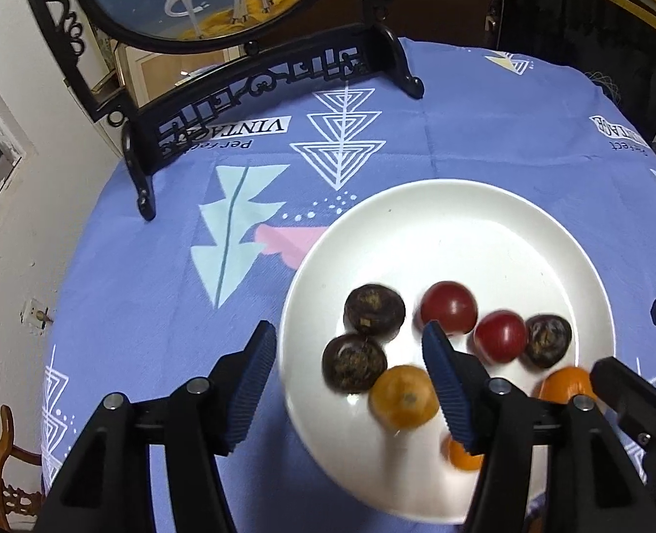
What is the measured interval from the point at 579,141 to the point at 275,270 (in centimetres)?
41.1

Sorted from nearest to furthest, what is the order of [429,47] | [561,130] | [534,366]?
1. [534,366]
2. [561,130]
3. [429,47]

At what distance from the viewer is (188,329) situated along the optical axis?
240mm

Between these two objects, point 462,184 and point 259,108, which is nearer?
point 462,184

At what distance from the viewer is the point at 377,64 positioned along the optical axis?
360 millimetres

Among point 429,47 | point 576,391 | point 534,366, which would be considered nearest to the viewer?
point 576,391

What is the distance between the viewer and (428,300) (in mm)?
184

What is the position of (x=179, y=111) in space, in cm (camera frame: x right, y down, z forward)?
(-18.0, -18.1, 29.4)

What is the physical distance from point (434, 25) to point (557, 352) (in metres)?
1.056

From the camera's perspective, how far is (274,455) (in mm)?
186

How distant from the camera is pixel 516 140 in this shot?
29.0 centimetres

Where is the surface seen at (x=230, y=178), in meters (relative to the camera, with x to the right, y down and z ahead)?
(-0.108, -0.095, 0.309)

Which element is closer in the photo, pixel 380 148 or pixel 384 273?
pixel 384 273

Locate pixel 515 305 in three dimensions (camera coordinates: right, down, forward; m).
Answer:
(0.146, 0.032, 0.203)

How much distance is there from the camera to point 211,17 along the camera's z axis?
0.221 meters

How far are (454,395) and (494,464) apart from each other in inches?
1.30

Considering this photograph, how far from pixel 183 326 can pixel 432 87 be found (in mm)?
423

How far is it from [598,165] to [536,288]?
229 mm

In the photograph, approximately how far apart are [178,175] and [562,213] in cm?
44.0

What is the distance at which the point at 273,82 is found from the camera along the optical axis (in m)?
0.326

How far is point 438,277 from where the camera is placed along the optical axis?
8.82 inches

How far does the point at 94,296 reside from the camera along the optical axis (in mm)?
265

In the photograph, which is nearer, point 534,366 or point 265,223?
point 534,366
